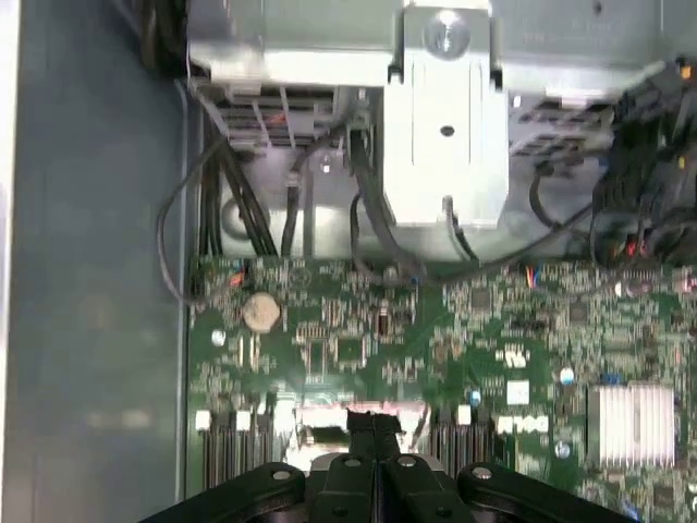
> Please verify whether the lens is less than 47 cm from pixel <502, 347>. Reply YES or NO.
YES
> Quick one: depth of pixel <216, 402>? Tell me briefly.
About 23.8 cm from the camera.
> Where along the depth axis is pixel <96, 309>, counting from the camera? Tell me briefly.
Roughly 14.8 cm.
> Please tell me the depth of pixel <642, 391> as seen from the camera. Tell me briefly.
About 24.4 cm.
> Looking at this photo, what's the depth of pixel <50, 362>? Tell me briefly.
Looks like 12.4 cm.
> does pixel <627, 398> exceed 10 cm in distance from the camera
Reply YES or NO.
YES
